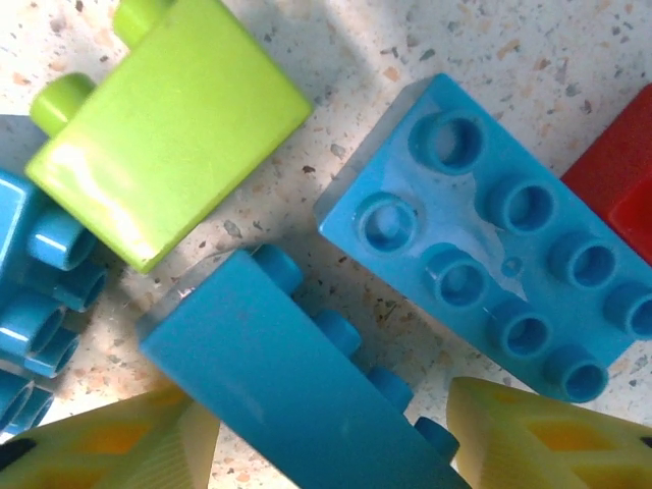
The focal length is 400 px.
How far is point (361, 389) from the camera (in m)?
0.06
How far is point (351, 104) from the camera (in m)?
0.08
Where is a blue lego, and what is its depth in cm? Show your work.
Pixel: (453, 214)
Edge pixels: (443, 322), (556, 177)
Apparent size = sqrt((556 - 443)**2 + (322 - 177)**2) = 184 px
True size ~ 3.0 cm
Depth = focal length * true size / apparent size = 400 * 3.0 / 184 = 6.5 cm
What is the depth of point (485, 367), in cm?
9.8
